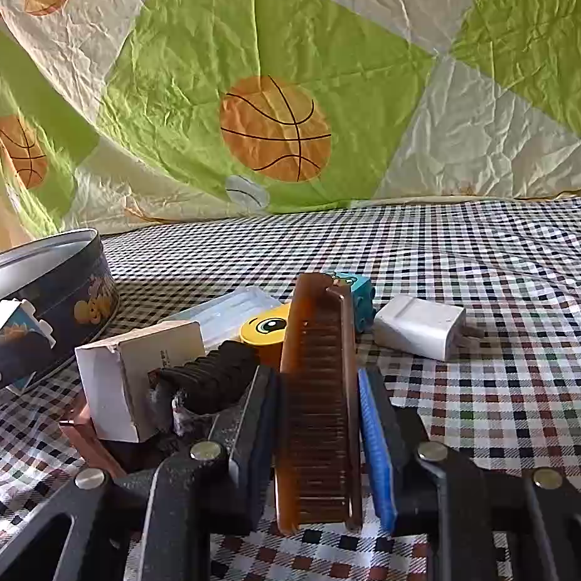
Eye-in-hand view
Prompt: Looking at this picture, how long is the white charger? Give it in mm. Leave out the unit.
Response: 49

Prompt: what depth is the white charger at
Give it in mm. Leave out the unit.
Response: 209

Prompt: Give me the depth of the blue bear block at (364,294). Give it in mm. Leave out the unit.
Response: 247

